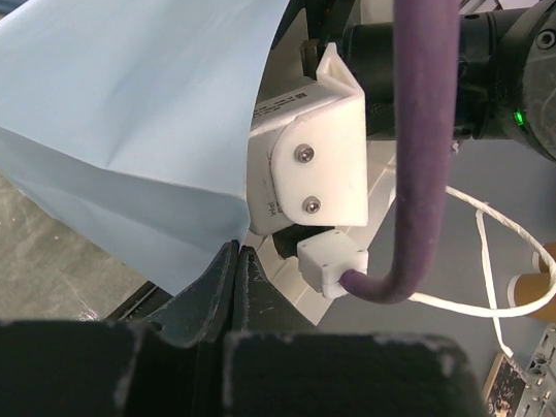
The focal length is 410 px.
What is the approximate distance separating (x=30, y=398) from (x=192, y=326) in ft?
0.152

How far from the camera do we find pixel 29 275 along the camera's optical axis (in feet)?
1.051

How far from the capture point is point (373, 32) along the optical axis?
18.0 cm

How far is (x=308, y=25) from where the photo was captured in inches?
7.61

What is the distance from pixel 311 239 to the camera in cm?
14.0

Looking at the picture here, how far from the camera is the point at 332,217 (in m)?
0.138

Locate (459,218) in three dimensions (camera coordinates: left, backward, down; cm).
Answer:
(-26.4, -60.0, 1.4)

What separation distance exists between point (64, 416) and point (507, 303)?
2.395 ft

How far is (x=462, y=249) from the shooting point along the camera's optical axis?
23.55 inches

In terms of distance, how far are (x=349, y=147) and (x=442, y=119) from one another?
60 millimetres

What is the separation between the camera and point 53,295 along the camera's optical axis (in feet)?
1.076

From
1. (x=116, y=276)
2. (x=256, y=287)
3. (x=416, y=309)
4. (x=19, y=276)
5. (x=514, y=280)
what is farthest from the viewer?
(x=514, y=280)

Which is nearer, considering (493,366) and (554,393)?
(493,366)

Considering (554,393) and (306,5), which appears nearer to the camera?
(306,5)

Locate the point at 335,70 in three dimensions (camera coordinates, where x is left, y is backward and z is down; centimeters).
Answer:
(-2.0, -14.1, -4.8)

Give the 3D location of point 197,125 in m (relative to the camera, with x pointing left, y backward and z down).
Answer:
(0.025, -0.125, -0.026)

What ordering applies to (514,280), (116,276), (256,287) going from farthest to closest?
(514,280) → (116,276) → (256,287)

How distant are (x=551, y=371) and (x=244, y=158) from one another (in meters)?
0.763

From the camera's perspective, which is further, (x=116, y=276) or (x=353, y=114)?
(x=116, y=276)

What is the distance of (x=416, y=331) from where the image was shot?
535 millimetres

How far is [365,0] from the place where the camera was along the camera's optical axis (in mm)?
221

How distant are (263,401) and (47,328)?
1.9 cm

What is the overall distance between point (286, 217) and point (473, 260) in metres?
0.561
